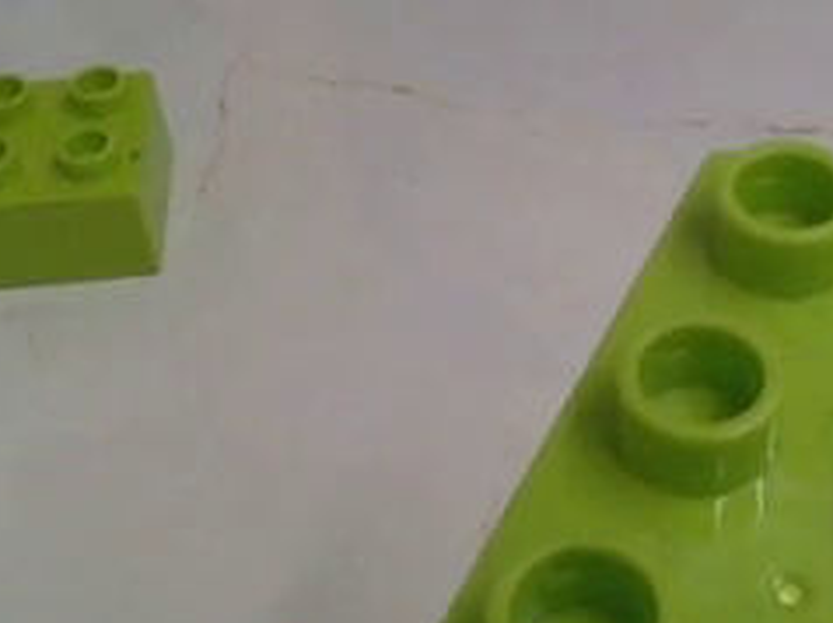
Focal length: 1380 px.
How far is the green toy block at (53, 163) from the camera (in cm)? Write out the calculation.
Actual span ≈ 3.5 cm
Endpoints: (47, 82), (63, 280)
Apparent span = sqrt((63 - 47)^2 + (280 - 82)^2) = 199 px
Distance = focal length * actual span / apparent span = 1380 * 3.5 / 199 = 24.3 cm
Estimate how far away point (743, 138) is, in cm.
25.6
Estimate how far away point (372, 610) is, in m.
0.187
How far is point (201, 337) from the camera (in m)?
0.222
